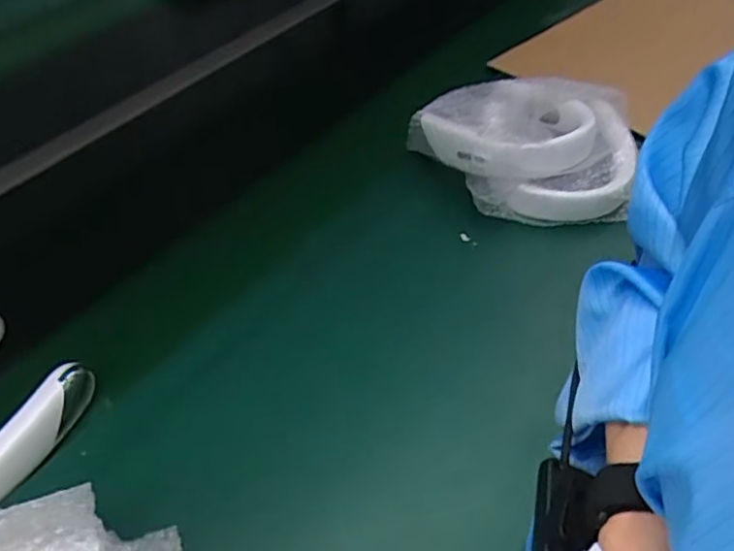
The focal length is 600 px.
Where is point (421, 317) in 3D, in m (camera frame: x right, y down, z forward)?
(0.067, 0.052, 0.747)

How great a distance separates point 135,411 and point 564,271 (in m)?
0.515

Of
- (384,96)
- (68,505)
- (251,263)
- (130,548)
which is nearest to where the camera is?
(68,505)

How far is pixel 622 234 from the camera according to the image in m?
0.733

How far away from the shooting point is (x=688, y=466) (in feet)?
0.657

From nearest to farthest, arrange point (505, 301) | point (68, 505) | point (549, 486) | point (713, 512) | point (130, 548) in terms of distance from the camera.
point (713, 512) < point (549, 486) < point (68, 505) < point (130, 548) < point (505, 301)

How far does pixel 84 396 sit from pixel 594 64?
107.7cm

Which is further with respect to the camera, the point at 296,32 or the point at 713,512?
the point at 296,32

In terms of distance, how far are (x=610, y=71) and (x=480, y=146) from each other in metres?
0.661

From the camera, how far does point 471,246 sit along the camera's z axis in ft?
2.401

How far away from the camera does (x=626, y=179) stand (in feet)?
2.376

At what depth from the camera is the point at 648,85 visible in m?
1.278

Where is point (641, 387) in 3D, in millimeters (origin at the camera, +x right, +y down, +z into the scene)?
(135, 55, 298)

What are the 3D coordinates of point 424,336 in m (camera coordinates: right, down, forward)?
(0.071, 0.075, 0.751)

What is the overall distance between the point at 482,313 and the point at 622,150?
266 mm

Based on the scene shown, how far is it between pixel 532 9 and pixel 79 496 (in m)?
1.238

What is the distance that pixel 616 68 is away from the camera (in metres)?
1.220

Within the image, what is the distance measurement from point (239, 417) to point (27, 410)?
0.646 feet

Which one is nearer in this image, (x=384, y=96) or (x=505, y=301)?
(x=505, y=301)

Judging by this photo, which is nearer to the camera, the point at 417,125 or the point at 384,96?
the point at 417,125

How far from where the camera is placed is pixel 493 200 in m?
0.738

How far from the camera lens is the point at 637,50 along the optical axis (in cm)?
123.3

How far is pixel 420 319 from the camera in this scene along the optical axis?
0.747m
